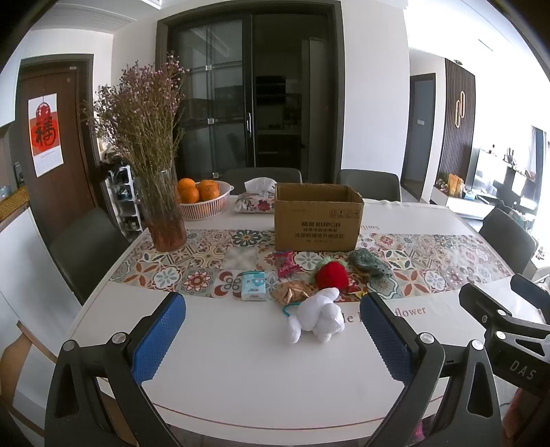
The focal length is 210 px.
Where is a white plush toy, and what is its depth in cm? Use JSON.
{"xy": [318, 314], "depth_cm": 35.8}
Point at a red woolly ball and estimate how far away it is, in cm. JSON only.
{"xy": [331, 275], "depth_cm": 44.1}
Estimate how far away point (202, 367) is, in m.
0.310
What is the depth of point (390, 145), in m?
1.497
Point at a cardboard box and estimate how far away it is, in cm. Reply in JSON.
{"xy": [316, 218], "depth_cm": 53.4}
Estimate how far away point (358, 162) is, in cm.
161.4
